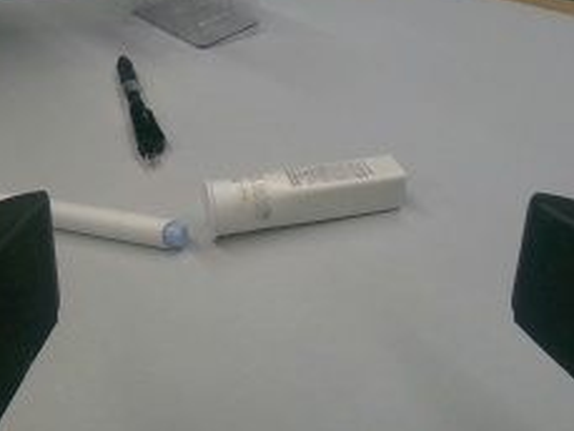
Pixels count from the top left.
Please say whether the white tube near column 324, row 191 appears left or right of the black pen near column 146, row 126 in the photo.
right
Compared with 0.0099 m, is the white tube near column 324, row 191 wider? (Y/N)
Y
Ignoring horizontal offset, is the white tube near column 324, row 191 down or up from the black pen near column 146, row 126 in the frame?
down
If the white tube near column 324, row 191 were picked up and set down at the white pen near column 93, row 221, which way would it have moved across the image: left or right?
left
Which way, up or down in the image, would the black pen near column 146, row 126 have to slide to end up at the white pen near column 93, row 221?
down
